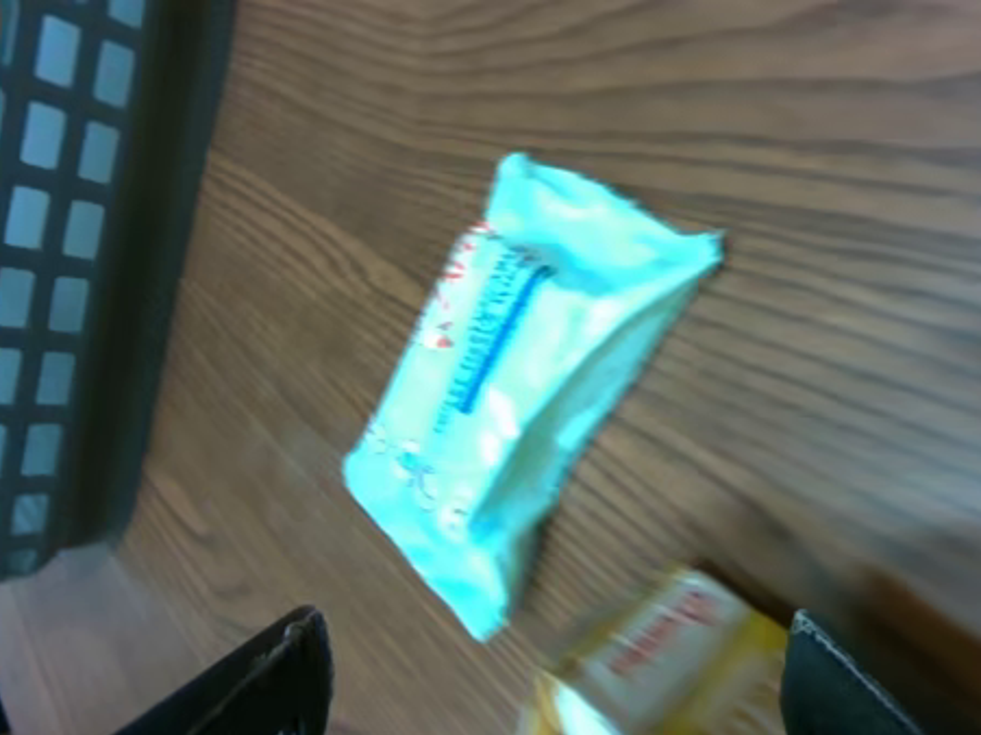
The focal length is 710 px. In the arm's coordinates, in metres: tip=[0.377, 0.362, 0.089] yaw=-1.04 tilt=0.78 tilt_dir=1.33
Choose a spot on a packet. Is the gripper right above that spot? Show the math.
Packet: at (570, 272)
Where the gripper would land: (786, 557)
Gap right in the picture: about -0.049 m
Gap up in the picture: about 0.074 m
Picture right, in the arm's axes = (cos(yaw), sin(yaw)) = (cos(-1.04), sin(-1.04)) = (0.506, -0.862)
Picture up, in the arm's axes = (-sin(yaw), cos(yaw)) = (0.862, 0.506)
Move = gap right * picture right + gap up * picture up = -0.049 * (0.506, -0.862) + 0.074 * (0.862, 0.506) = (0.039, 0.080) m
New position = tip + move = (0.377, 0.362) + (0.039, 0.080) = (0.416, 0.442) m
Distance to move = sqrt(0.039^2 + 0.080^2) = 0.089 m
Lined up (within 0.02 m)? 0.089 >= 0.02, so no
